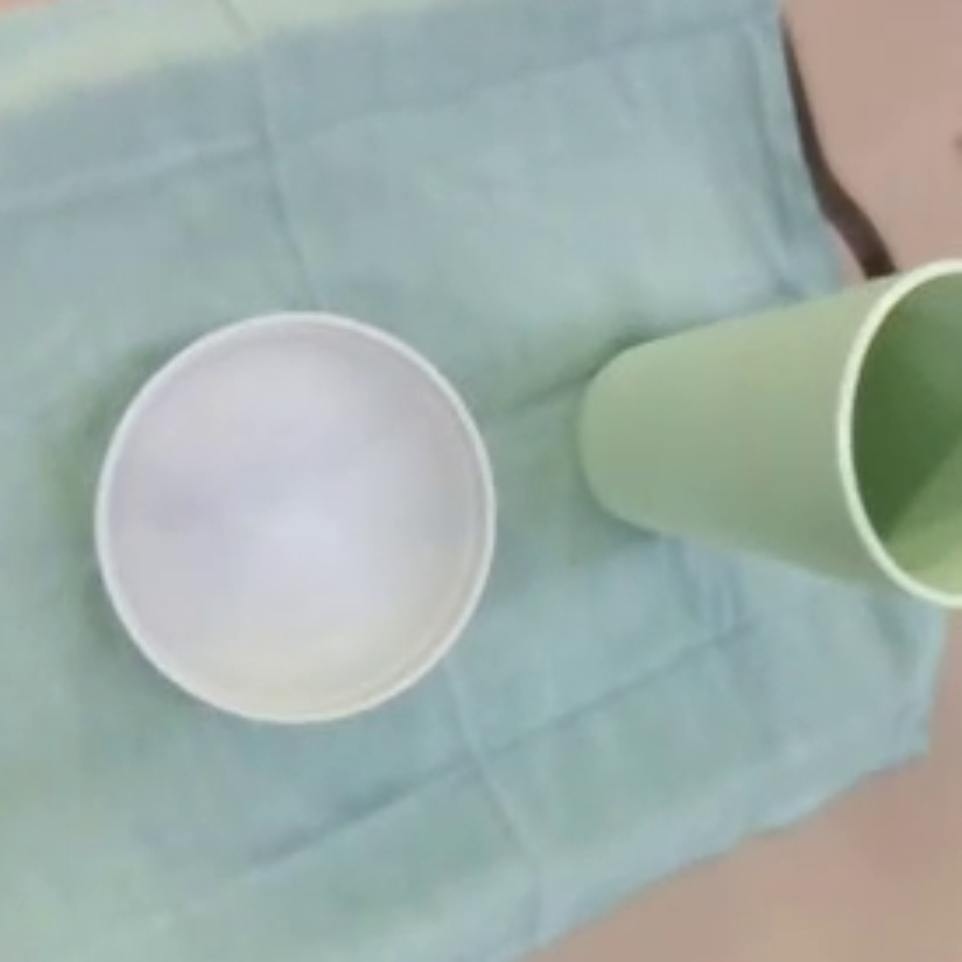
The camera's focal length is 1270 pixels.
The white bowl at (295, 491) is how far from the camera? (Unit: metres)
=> It's about 0.390m away.
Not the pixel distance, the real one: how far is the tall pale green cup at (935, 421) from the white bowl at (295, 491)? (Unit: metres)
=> Straight line: 0.196m.
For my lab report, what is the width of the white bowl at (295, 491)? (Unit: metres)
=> Probably around 0.125m.
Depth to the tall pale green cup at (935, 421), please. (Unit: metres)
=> It's 0.357m away.
